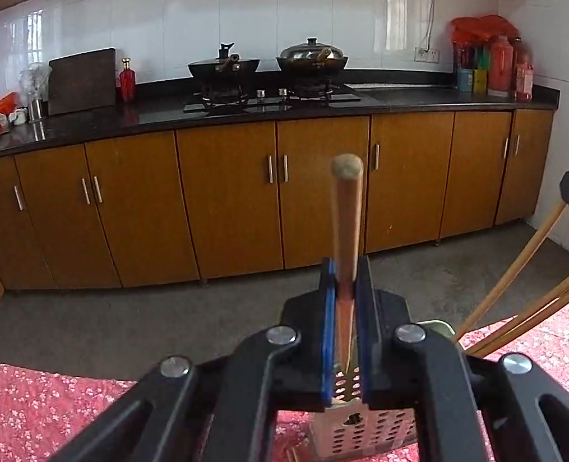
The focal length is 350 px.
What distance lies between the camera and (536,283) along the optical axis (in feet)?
4.197

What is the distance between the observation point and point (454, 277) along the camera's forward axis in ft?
4.615

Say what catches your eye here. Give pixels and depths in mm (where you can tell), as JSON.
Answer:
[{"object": "perforated pale utensil holder", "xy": [374, 434], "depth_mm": 265}, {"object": "red flowered cloth", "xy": [65, 406]}, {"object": "wooden chopstick", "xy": [346, 222]}]

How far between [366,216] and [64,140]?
1281mm

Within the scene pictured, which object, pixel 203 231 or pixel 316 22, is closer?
pixel 203 231

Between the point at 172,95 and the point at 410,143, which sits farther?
the point at 172,95

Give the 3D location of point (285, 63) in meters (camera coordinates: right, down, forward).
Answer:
(-0.015, -0.690, 1.317)

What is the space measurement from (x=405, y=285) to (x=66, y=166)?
1459 mm

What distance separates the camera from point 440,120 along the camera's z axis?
1285 mm

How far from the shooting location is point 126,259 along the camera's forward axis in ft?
4.459

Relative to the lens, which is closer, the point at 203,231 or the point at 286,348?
the point at 286,348

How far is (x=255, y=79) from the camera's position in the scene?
4.755ft

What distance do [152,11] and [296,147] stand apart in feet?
3.392

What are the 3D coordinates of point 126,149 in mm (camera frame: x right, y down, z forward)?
(-585, -270, 1138)

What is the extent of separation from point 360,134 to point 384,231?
1.589 feet

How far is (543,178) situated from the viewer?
154.8 cm

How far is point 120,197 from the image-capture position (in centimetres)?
121.9

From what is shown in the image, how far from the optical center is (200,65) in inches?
48.07
